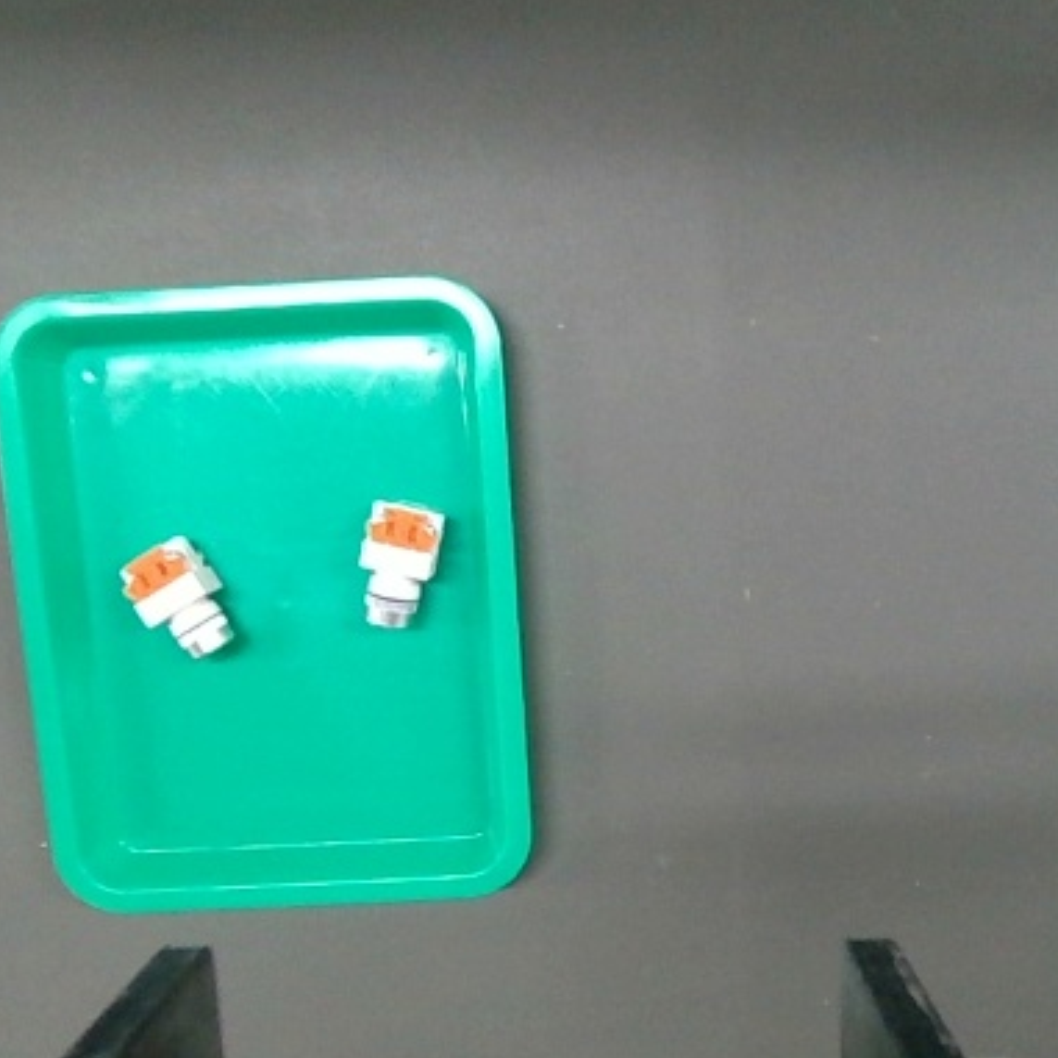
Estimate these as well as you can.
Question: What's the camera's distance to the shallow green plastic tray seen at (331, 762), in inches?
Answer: ~24.0 in

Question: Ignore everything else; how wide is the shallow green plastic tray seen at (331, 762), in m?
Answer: ~0.262 m

